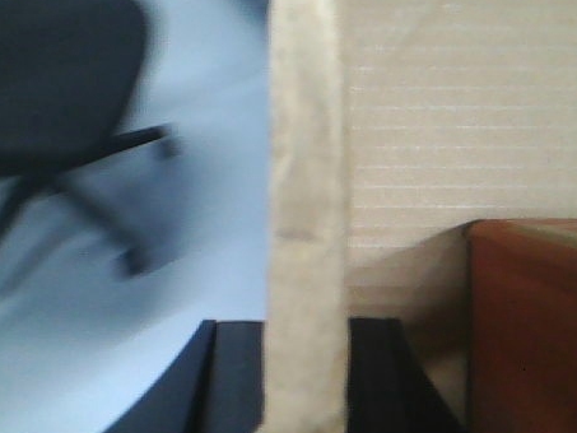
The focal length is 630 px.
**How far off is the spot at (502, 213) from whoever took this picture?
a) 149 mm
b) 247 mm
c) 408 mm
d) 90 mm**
b

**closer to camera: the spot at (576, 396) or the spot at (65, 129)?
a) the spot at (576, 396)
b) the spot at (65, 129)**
a

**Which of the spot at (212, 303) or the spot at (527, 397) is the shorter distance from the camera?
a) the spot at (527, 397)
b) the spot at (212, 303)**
a

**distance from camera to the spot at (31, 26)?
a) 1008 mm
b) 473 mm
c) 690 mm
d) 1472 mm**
a

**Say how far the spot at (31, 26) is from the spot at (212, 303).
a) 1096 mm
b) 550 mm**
b

